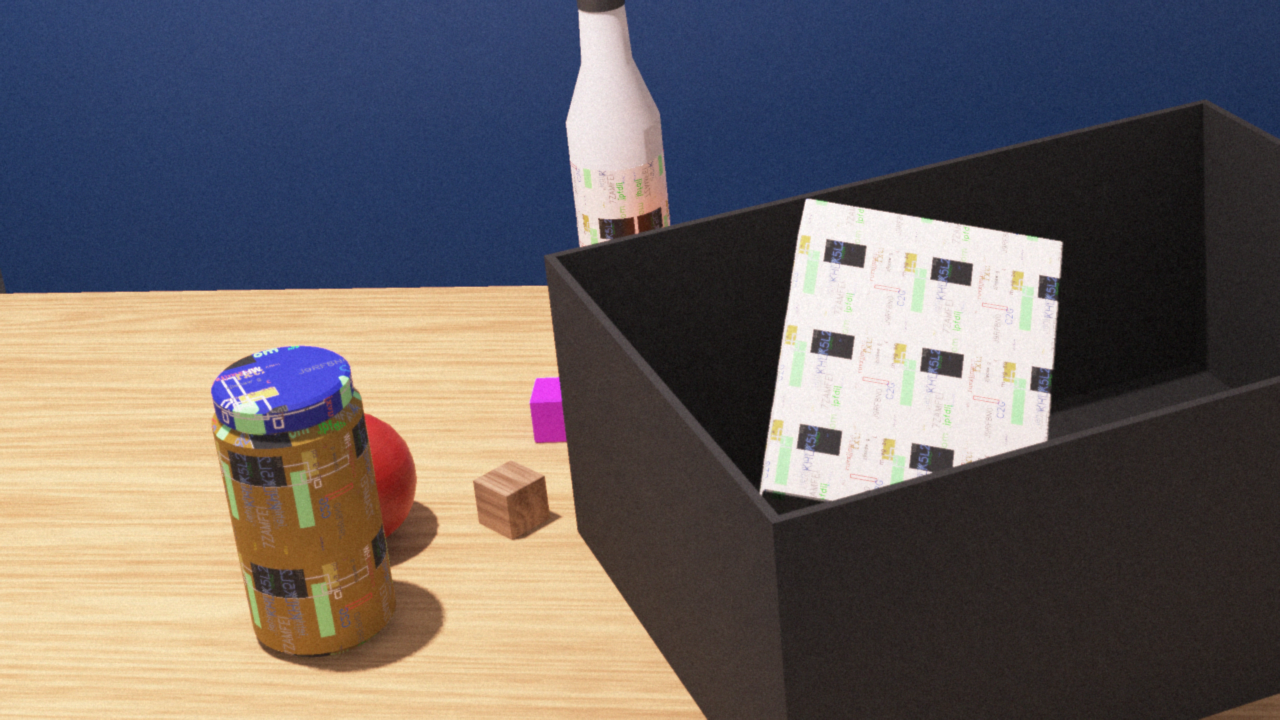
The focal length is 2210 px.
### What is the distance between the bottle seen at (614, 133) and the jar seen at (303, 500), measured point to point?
Approximately 1.3 ft.

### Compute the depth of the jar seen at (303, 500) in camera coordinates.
Approximately 3.6 ft.

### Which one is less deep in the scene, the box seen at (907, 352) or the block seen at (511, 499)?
The box.

